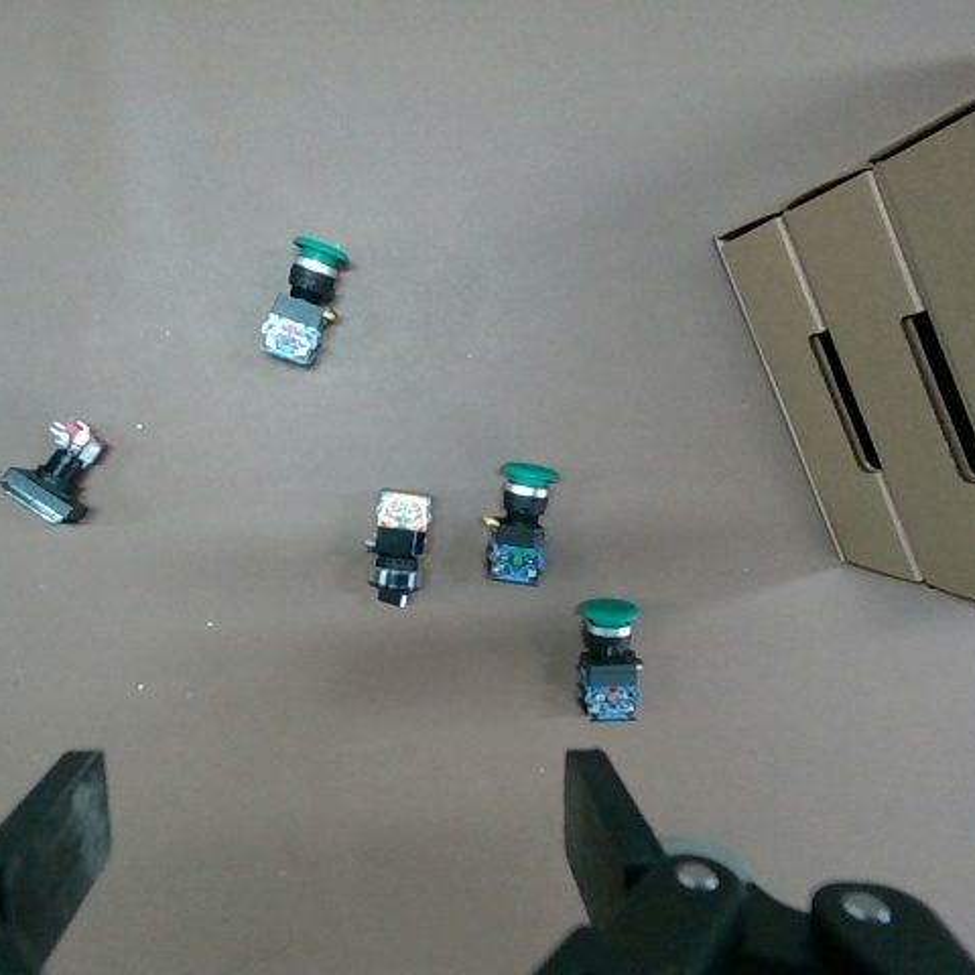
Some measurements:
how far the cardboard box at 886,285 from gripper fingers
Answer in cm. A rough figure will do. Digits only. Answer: 37
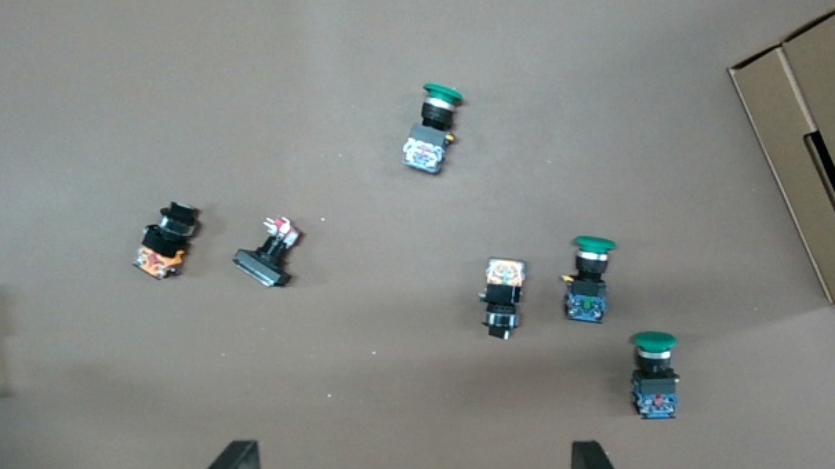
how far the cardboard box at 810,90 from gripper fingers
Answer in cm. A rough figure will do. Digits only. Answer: 41
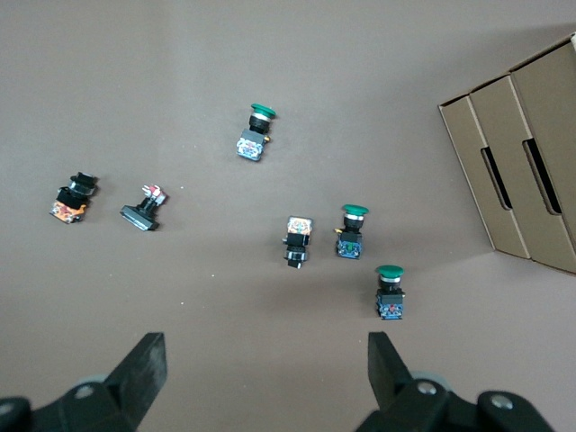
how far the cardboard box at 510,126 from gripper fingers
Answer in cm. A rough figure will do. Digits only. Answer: 38
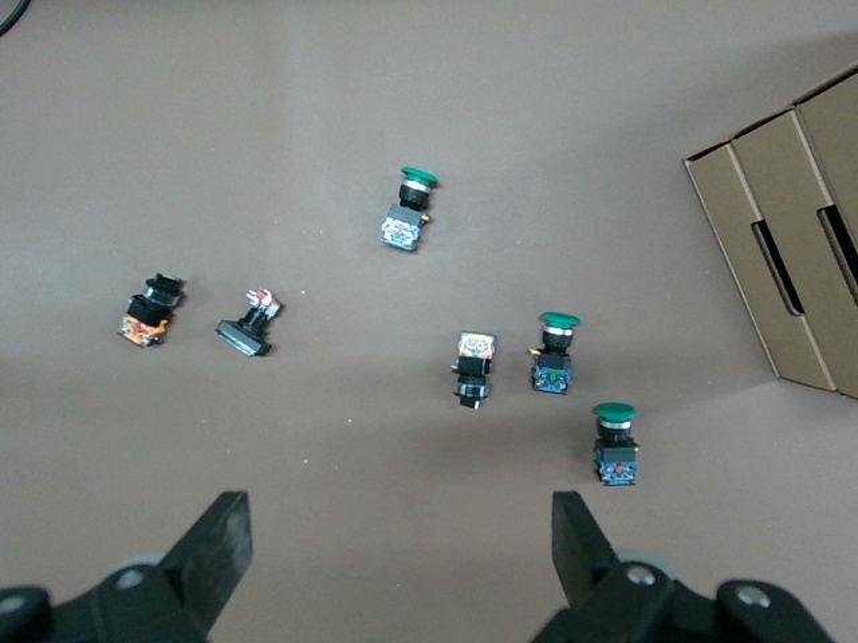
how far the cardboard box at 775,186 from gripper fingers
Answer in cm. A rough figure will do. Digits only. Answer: 40
